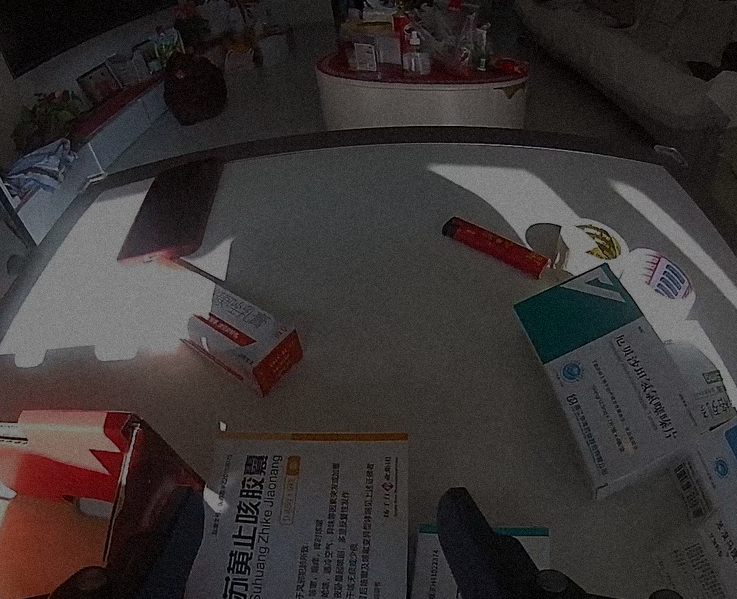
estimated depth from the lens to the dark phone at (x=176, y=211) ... 35.0cm.
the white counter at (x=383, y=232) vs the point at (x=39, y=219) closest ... The white counter at (x=383, y=232).
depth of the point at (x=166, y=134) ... 207.4cm.
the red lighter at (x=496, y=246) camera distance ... 28.5cm.
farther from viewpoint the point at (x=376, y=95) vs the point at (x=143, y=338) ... The point at (x=376, y=95).
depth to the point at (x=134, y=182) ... 43.6cm.
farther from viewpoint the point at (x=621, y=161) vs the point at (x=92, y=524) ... The point at (x=621, y=161).
